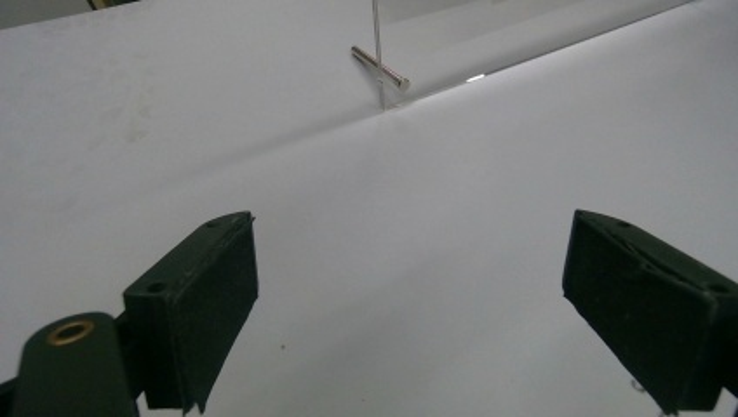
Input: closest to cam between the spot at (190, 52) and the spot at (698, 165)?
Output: spot at (698, 165)
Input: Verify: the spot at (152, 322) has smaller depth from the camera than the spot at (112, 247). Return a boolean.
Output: true
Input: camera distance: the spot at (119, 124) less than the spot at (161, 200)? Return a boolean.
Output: false
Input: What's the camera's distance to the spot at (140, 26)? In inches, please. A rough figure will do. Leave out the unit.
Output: 12
